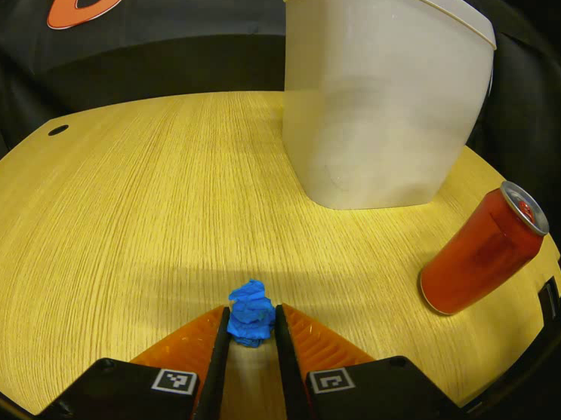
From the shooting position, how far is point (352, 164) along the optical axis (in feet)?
0.612

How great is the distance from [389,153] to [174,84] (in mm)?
544

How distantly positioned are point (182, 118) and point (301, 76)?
26.5 cm

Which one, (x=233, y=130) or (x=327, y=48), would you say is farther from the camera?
(x=233, y=130)

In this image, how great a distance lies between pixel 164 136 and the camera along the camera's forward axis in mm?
310

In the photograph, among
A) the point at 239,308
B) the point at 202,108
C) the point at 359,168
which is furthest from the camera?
the point at 202,108

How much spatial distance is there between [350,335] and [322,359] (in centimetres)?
5.9

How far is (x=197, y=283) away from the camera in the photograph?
15.0cm

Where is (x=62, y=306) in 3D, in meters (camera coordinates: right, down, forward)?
(-0.159, 0.083, 0.108)

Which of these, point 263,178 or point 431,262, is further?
point 263,178

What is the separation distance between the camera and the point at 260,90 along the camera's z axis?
1.770ft

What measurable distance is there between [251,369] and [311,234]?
0.413ft

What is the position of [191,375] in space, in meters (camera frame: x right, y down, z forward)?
(-0.029, 0.067, 0.061)

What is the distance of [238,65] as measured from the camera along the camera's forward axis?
47.4 centimetres

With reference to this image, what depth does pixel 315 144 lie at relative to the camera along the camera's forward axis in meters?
0.193

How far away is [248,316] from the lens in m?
0.124

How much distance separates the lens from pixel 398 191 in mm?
217

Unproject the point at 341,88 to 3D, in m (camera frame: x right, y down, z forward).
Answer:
(0.045, -0.096, 0.146)

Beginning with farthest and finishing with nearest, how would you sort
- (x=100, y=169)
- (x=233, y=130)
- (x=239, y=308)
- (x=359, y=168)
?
(x=233, y=130), (x=100, y=169), (x=359, y=168), (x=239, y=308)

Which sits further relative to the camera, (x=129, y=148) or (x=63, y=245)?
(x=129, y=148)

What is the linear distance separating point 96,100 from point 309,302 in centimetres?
70.4

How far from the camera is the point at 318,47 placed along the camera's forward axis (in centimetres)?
14.3

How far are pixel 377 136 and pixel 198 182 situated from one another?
0.174m
